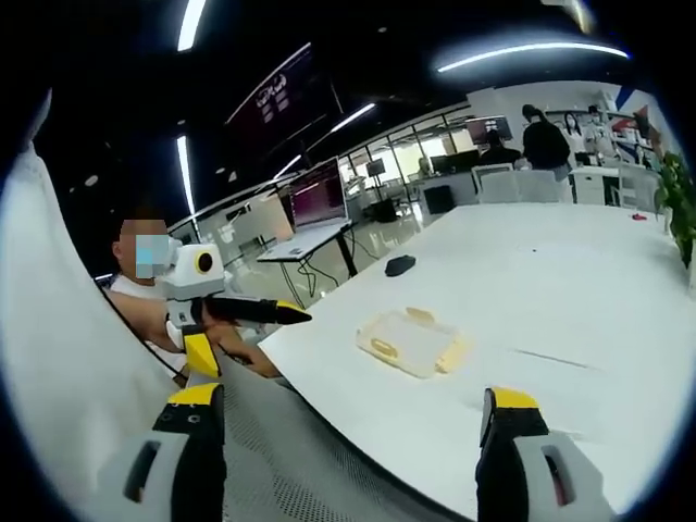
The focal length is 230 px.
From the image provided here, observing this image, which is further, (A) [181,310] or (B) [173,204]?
(B) [173,204]

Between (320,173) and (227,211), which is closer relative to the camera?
(320,173)

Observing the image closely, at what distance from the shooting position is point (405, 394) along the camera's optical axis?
0.279 metres

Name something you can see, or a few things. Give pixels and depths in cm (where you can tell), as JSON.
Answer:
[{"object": "table", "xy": [566, 283]}, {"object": "container", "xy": [412, 343], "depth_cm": 36.0}]

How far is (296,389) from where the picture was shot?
36.1cm

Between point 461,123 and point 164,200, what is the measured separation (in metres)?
6.155

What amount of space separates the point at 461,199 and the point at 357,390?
428.2cm

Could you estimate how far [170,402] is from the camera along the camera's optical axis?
0.069 meters

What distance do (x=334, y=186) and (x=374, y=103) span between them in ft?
14.137

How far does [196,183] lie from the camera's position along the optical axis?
3566mm

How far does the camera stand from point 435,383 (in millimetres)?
276

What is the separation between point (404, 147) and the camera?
14.550ft

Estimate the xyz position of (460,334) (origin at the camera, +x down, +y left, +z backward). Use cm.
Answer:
(9.5, -18.4, -33.9)

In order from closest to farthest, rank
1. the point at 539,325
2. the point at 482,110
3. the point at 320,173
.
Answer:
the point at 539,325 → the point at 320,173 → the point at 482,110

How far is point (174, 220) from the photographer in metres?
3.877

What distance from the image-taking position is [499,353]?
0.266 m

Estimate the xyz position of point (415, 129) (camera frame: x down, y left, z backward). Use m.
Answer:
(-3.179, -1.444, -4.068)

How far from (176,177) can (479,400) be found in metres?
4.673
